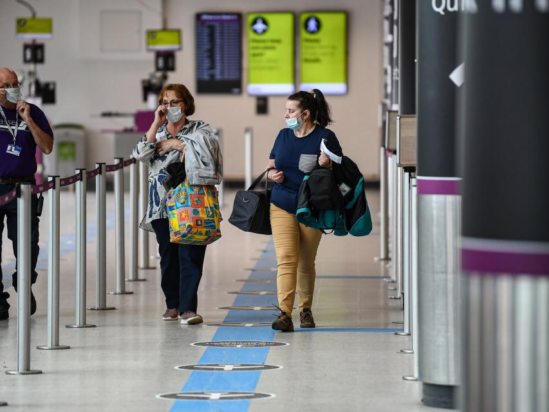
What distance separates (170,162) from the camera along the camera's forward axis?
1372cm

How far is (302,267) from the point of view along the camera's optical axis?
1352 cm

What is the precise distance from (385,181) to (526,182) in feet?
57.0

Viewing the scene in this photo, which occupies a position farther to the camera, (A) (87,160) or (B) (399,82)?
(A) (87,160)

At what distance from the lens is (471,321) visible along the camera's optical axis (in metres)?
5.34

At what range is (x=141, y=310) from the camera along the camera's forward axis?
1516cm

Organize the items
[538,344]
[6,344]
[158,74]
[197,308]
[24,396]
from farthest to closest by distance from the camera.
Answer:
[158,74], [197,308], [6,344], [24,396], [538,344]

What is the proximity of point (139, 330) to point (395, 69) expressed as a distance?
19.6 ft

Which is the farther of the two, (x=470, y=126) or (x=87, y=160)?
(x=87, y=160)

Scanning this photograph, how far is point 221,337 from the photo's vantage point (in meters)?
13.0

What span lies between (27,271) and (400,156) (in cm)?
262

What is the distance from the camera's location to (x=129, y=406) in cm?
959

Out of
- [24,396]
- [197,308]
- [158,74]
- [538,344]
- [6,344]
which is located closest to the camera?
[538,344]

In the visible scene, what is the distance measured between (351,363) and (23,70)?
103 feet

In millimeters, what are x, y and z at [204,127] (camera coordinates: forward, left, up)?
(13772, 429, 478)

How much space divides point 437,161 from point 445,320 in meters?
0.67

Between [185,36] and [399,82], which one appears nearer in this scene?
[399,82]

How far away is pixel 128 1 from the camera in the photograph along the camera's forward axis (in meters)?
42.3

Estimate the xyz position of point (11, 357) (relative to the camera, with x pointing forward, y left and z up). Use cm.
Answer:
(1169, 136, -79)

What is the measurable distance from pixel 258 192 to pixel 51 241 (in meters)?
1.89

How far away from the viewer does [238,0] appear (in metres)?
41.9

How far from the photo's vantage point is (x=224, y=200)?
35.2m

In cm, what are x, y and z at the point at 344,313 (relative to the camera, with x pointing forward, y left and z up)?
(1488, -46, -71)
